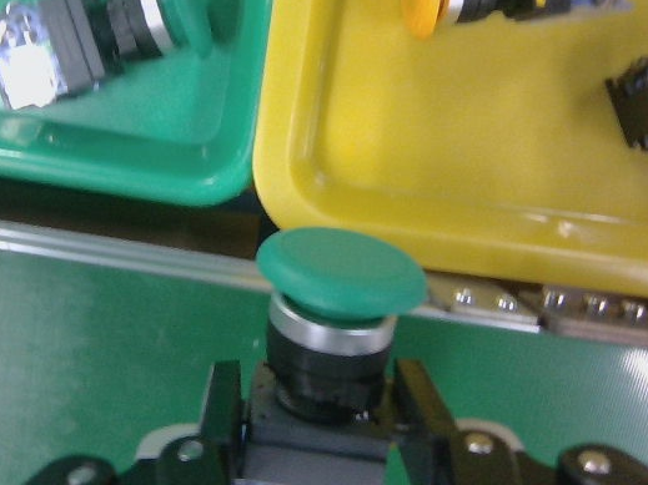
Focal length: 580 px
In the wrist cam, what up/down offset separates the end effector's pointing axis from the green-capped button at pixel (343, 276)? Tell me briefly. It's 1.6in up.
